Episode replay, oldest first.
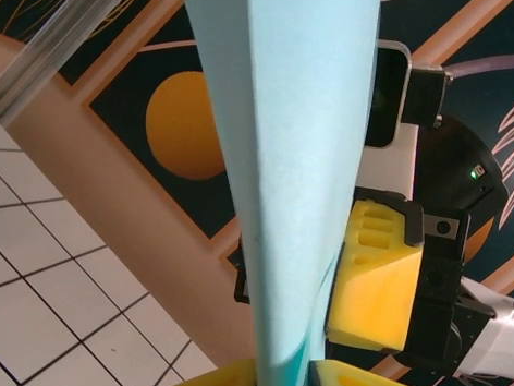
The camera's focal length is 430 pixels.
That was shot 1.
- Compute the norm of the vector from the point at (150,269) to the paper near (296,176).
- 72.7 centimeters
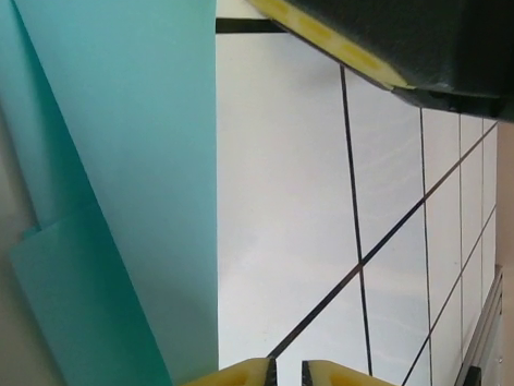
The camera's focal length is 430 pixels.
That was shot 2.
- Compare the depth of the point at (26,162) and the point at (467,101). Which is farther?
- the point at (467,101)
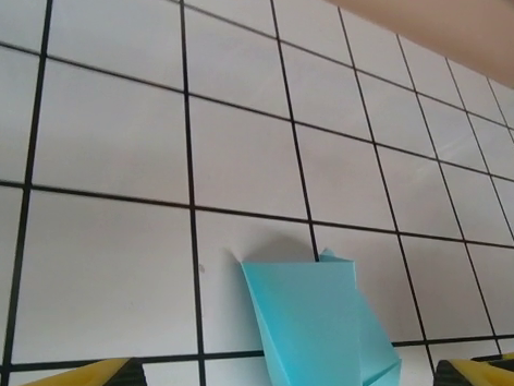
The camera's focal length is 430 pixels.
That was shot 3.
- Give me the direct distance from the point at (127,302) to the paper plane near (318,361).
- 12.7 centimeters
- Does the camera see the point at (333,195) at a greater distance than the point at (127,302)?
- yes
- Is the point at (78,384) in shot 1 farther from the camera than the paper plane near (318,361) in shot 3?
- yes
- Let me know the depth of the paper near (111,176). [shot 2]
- 9.0 centimeters
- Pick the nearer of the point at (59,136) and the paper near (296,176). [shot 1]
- the paper near (296,176)
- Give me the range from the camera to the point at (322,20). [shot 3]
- 49.9 centimeters
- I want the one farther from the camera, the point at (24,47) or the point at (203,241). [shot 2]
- the point at (203,241)
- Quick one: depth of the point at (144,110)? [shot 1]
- 75.2 centimeters
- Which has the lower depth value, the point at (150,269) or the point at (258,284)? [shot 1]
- the point at (258,284)
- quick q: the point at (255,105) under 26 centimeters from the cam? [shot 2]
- yes
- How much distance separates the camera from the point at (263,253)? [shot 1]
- 6.6 centimeters
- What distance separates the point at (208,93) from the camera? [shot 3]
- 35.8 centimeters
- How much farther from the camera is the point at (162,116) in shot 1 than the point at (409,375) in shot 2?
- 49.3 centimeters
